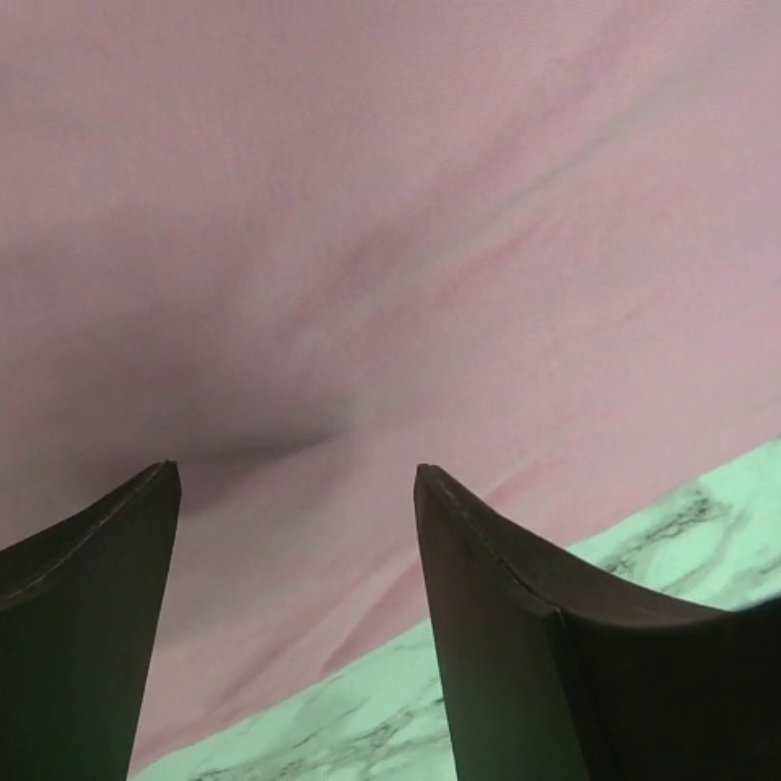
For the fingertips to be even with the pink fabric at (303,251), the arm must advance 1.5 inches.
